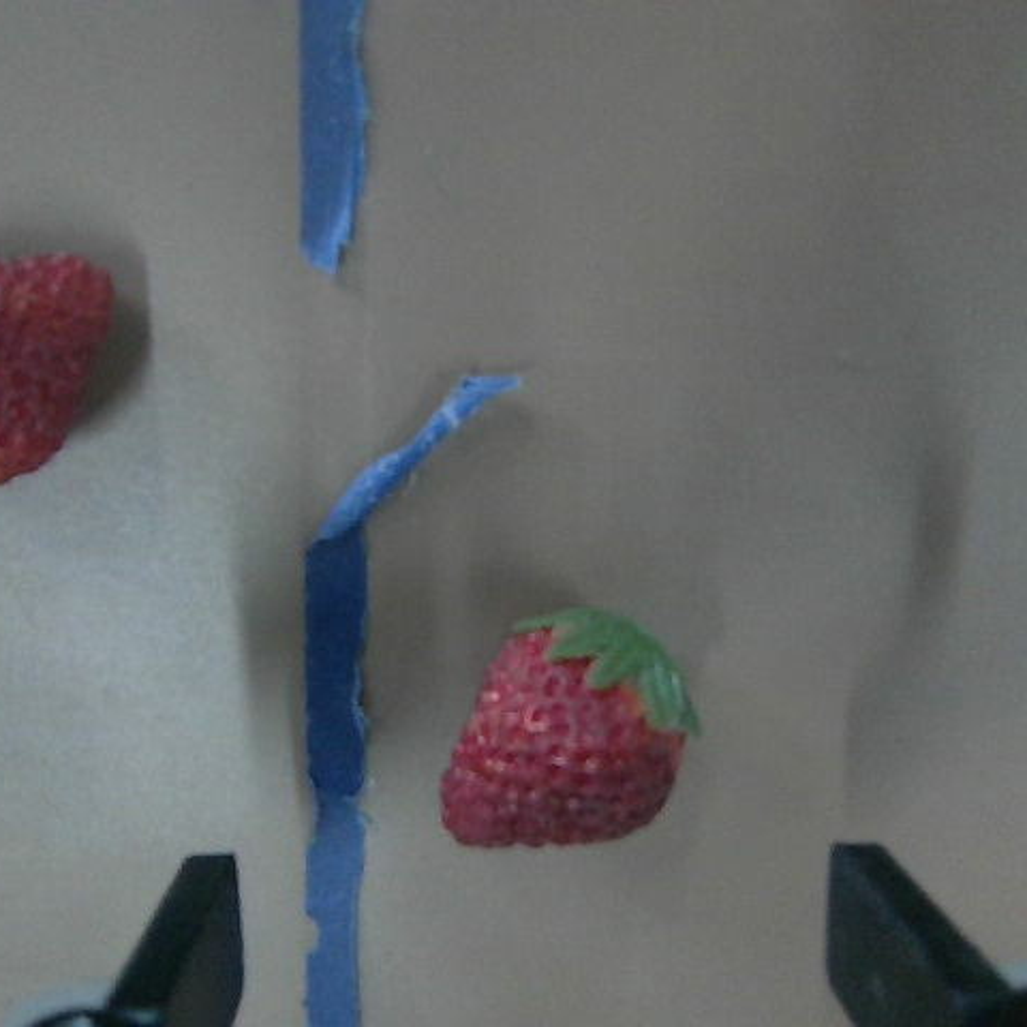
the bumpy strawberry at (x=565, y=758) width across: 29 millimeters
